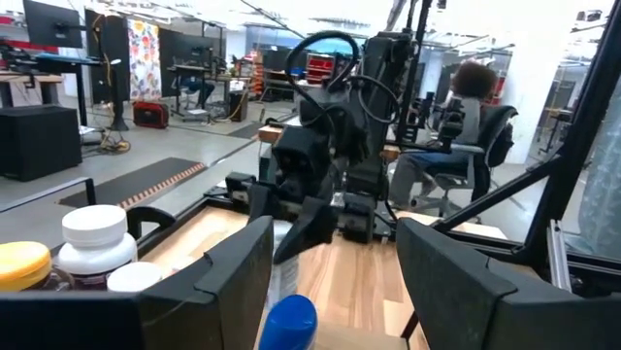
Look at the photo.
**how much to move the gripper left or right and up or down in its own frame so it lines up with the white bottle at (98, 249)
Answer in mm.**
206 millimetres left / 103 millimetres down.

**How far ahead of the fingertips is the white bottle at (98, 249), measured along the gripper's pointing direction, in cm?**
14.7 centimetres.

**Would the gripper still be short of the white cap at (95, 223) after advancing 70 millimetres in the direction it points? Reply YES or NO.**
YES.

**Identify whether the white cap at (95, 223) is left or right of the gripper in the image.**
Left.

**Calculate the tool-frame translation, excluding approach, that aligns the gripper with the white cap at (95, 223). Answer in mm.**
209 millimetres left / 81 millimetres down.

